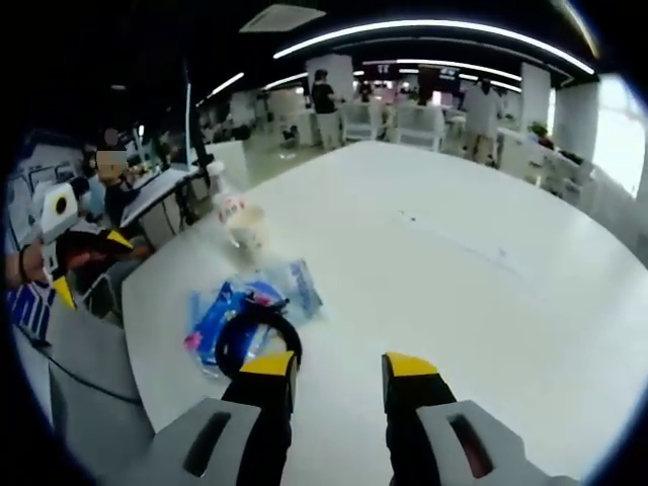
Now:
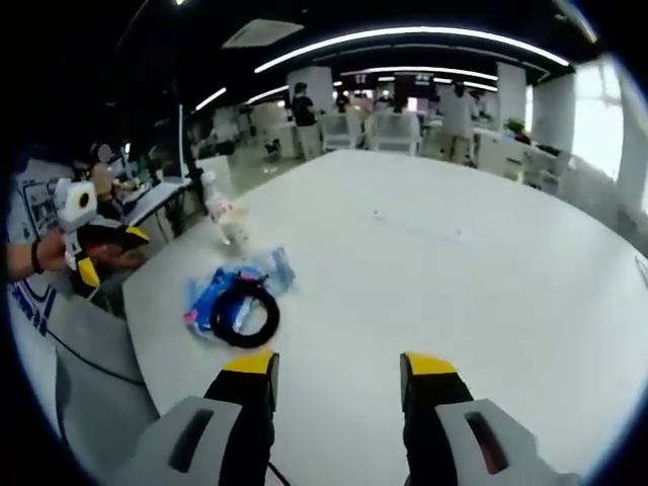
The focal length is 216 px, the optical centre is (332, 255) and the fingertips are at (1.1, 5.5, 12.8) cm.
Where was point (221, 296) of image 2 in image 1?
[229, 321]
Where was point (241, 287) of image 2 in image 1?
[254, 312]
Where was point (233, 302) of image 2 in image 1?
[244, 330]
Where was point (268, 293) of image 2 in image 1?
[287, 320]
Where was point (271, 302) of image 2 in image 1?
[291, 332]
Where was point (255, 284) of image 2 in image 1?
[272, 310]
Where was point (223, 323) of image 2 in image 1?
[231, 356]
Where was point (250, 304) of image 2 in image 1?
[265, 334]
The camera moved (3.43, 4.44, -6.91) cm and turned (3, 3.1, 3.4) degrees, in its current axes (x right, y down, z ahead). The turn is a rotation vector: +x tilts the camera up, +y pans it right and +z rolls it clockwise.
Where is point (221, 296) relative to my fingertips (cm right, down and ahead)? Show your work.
Match in image 1: (229, 321)
Lens distortion: too large to triangulate
Depth by eye ≈ 31.1 cm
Right of the camera ≈ -18.0 cm
Down from the camera ≈ 6.6 cm
From the fingertips = (right, down, depth) − fingertips = (-18.0, 6.6, 31.1) − (1.1, 5.5, 12.8) = (-19.1, 1.1, 18.3) cm
Between the fingers? no
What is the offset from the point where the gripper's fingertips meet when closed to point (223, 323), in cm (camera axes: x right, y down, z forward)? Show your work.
Match in image 1: (231, 356)
Lens distortion: too large to triangulate
Depth by eye ≈ 27.6 cm
Right of the camera ≈ -16.1 cm
Down from the camera ≈ 10.0 cm
From the fingertips = (right, down, depth) − fingertips = (-16.1, 10.0, 27.6) − (1.1, 5.5, 12.8) = (-17.2, 4.5, 14.8) cm
Between the fingers? no
